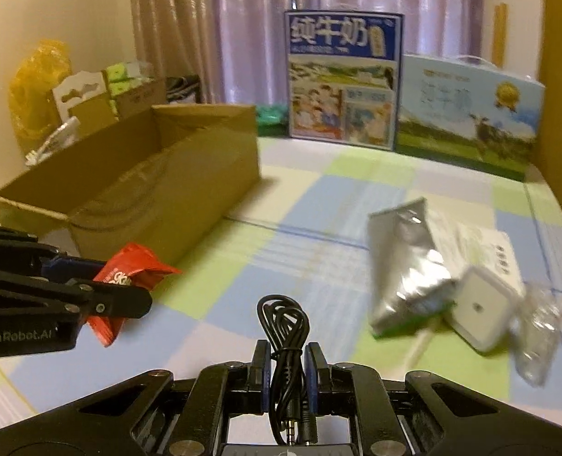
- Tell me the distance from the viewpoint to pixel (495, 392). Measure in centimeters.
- Approximately 22.3 cm.
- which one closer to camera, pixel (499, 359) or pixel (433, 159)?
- Pixel (499, 359).
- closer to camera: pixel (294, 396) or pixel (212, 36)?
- Pixel (294, 396).
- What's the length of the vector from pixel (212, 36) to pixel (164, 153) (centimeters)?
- Approximately 152.4 cm.
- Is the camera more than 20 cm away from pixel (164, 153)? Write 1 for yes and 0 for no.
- 1
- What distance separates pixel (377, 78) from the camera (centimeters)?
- Approximately 58.1 cm.
